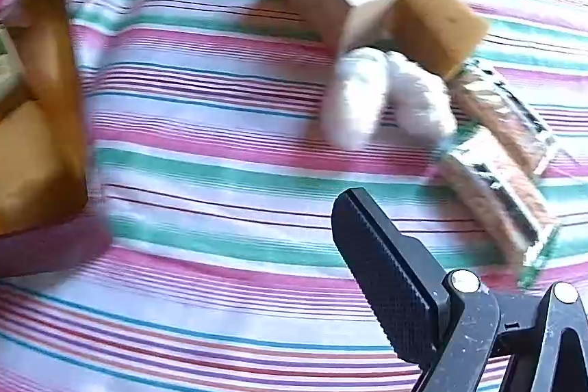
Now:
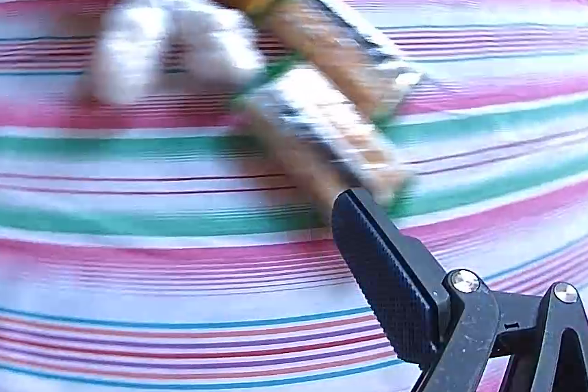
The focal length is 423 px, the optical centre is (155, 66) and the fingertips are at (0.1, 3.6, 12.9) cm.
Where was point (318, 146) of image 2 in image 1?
[501, 197]
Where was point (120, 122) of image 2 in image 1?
[346, 165]
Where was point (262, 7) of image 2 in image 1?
[452, 75]
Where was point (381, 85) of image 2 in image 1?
[538, 152]
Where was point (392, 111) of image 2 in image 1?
[541, 173]
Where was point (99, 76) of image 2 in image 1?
[331, 122]
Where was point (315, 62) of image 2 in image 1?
[488, 127]
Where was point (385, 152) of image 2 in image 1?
[543, 206]
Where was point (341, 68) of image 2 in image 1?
[508, 135]
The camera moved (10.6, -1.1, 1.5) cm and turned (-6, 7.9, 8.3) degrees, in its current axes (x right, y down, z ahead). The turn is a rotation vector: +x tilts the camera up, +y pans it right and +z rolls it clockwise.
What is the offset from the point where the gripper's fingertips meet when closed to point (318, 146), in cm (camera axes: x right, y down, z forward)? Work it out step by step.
Same point in image 1: (501, 197)
Lens distortion: too large to triangulate
Depth by eye ~ 19.7 cm
Right of the camera ~ 8.1 cm
Down from the camera ~ 4.0 cm
From the fingertips = (right, down, depth) - fingertips = (8.1, 4.0, 19.7) - (0.1, 3.6, 12.9) = (8.0, 0.4, 6.8) cm
Between the fingers? no
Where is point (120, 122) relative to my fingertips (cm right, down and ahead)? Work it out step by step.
Same point in image 1: (346, 165)
Lens distortion: too large to triangulate
Depth by eye ~ 24.0 cm
Right of the camera = (x - centre x) * depth / focal length = (120 - 155) * 24.0 / 423 = -2.0 cm
Down from the camera = (y - centre y) * depth / focal length = (122 - 66) * 24.0 / 423 = 3.2 cm
From the fingertips = (right, down, depth) - fingertips = (-2.0, 3.2, 24.0) - (0.1, 3.6, 12.9) = (-2.1, -0.4, 11.1) cm
Between the fingers? no
